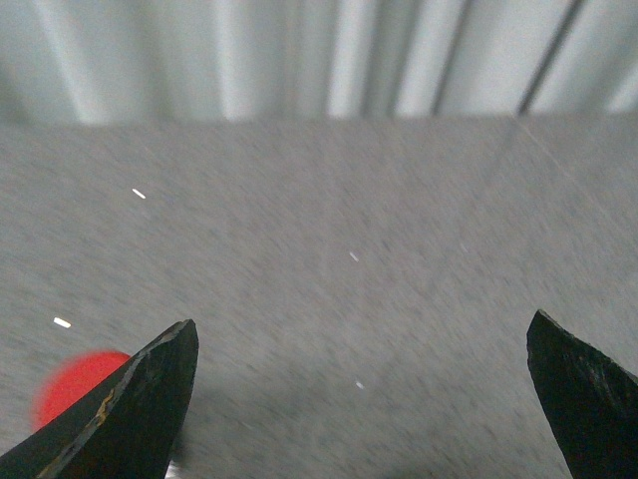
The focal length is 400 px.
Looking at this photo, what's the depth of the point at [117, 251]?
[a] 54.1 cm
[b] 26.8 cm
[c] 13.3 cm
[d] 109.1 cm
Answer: b
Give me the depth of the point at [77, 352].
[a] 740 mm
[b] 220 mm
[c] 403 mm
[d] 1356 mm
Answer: b
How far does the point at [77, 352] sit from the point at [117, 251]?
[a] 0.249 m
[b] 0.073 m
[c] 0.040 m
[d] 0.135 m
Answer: b
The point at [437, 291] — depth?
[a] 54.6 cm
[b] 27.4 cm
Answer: b
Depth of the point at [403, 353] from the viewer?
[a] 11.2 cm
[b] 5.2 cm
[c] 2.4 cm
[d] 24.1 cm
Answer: d
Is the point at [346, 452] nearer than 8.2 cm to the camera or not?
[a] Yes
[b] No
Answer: b
